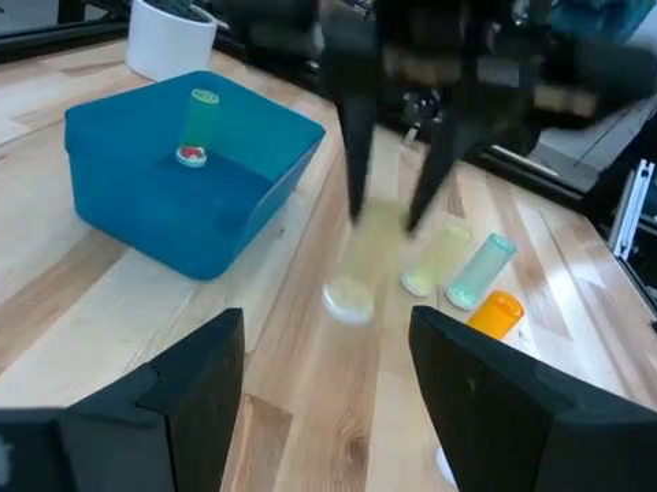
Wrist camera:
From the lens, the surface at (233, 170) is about 40.6cm away.
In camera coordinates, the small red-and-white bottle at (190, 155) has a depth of 37.9cm.
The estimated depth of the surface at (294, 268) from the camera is 32.9cm.
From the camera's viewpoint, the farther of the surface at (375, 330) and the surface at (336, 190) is the surface at (336, 190).
